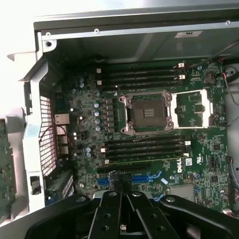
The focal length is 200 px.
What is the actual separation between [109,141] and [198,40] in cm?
20.8

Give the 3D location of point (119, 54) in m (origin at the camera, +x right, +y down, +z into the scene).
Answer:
(-0.001, -0.103, 0.311)

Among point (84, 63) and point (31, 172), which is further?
point (84, 63)

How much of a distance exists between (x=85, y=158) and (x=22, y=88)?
178mm

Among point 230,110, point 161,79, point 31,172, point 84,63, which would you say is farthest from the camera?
point 230,110

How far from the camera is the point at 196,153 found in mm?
364

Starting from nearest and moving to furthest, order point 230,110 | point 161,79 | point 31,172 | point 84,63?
1. point 31,172
2. point 84,63
3. point 161,79
4. point 230,110

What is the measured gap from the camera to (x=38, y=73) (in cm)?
21.1

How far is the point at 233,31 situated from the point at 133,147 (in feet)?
0.731

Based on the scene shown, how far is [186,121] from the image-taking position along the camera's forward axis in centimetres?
36.1

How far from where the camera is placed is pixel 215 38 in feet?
0.888

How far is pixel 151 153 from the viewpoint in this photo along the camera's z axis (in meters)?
0.353

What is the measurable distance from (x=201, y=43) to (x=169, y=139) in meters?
0.164

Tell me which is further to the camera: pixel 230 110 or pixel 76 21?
pixel 230 110

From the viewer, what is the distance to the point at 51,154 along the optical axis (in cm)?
29.3

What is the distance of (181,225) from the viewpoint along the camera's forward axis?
9.6 centimetres

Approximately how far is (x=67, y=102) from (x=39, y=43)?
15.6cm

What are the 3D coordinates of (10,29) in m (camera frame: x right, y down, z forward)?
(-0.112, -0.092, 0.194)

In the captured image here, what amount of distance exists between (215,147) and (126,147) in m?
0.164

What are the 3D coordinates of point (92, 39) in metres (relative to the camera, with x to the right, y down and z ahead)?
(-0.033, -0.097, 0.236)

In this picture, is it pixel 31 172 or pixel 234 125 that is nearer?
pixel 31 172

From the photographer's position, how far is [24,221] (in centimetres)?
7.8

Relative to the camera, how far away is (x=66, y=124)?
319 millimetres
